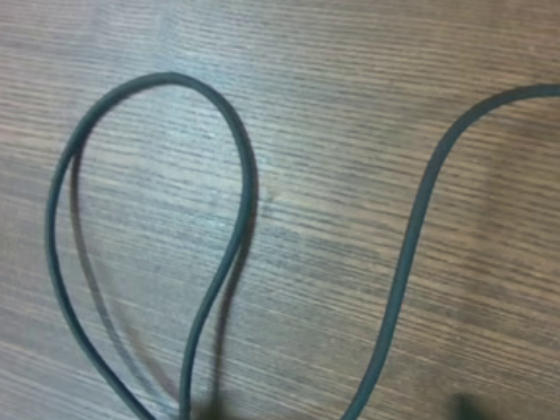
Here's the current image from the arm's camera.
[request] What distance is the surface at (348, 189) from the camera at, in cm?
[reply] 19.0
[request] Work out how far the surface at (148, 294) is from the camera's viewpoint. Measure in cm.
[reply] 21.9
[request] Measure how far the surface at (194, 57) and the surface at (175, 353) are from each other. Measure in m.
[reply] 0.122
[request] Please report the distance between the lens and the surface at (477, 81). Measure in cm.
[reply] 17.6
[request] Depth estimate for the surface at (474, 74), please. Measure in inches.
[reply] 6.9
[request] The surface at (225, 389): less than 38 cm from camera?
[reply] Yes.
